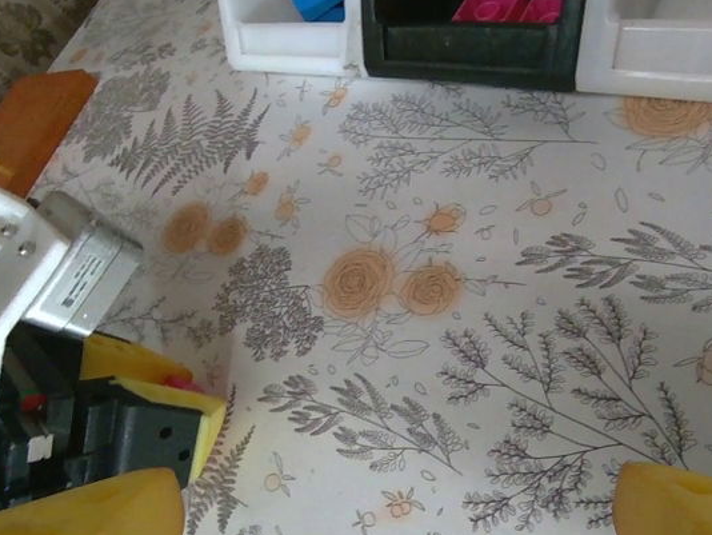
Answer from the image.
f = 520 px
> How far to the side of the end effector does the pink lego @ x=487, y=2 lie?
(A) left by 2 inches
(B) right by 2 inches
(B) right by 2 inches
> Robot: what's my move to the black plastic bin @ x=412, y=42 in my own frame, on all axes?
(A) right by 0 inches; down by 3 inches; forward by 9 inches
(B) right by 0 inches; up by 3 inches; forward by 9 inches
(B) right by 0 inches; up by 3 inches; forward by 9 inches
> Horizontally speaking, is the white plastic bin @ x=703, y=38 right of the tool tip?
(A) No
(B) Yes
(B) Yes
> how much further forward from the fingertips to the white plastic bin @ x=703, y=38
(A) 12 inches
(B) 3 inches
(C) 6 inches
(C) 6 inches
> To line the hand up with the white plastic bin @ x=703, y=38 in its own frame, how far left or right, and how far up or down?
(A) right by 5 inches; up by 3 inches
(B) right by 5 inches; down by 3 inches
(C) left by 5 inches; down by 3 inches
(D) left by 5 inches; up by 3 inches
(A) right by 5 inches; up by 3 inches
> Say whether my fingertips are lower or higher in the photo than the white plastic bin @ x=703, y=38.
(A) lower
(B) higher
(A) lower
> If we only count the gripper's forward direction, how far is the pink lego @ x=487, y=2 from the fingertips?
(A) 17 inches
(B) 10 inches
(B) 10 inches
